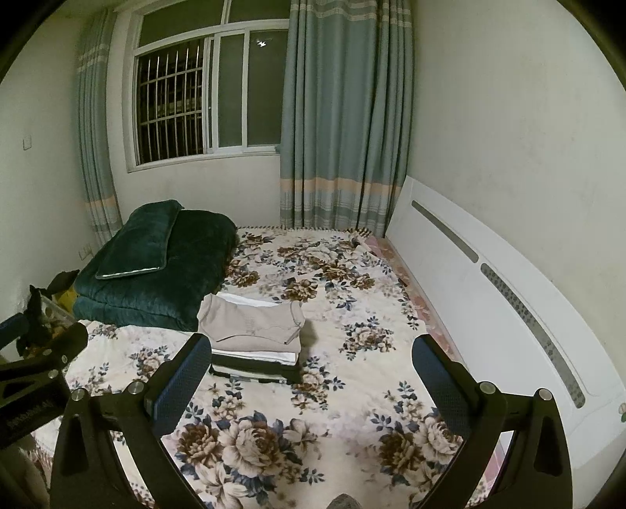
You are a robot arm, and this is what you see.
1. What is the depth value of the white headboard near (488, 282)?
751 mm
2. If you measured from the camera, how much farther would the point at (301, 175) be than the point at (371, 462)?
1076 mm
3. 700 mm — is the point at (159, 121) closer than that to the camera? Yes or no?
No
